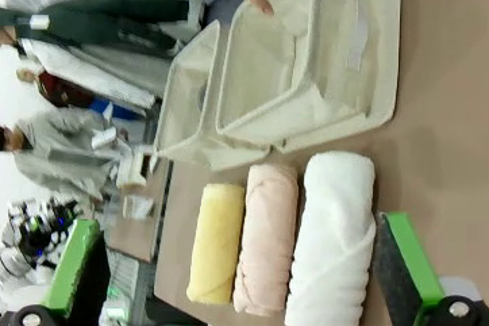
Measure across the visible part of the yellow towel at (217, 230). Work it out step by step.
Real span: about 21.0 cm
Edges: (208, 303), (224, 184)
Span in pixels = sqrt((224 - 208)^2 + (303 - 184)^2) = 120 px
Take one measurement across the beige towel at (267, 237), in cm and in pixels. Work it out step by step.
Real span: about 20.9 cm
Edges: (258, 313), (276, 166)
Span in pixels = sqrt((276 - 258)^2 + (313 - 166)^2) = 148 px
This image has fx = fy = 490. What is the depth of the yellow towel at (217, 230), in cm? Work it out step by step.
Depth = focal length * real span / span in pixels = 490 * 21.0 / 120 = 85.8 cm
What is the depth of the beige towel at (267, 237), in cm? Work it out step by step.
Depth = focal length * real span / span in pixels = 490 * 20.9 / 148 = 69.2 cm
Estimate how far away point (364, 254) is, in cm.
50.4
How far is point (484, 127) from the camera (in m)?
0.437
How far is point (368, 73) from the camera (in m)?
0.571
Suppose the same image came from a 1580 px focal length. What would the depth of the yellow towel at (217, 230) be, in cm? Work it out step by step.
Depth = focal length * real span / span in pixels = 1580 * 21.0 / 120 = 276.5 cm
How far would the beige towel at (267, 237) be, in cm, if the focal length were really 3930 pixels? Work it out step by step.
Depth = focal length * real span / span in pixels = 3930 * 20.9 / 148 = 555.0 cm
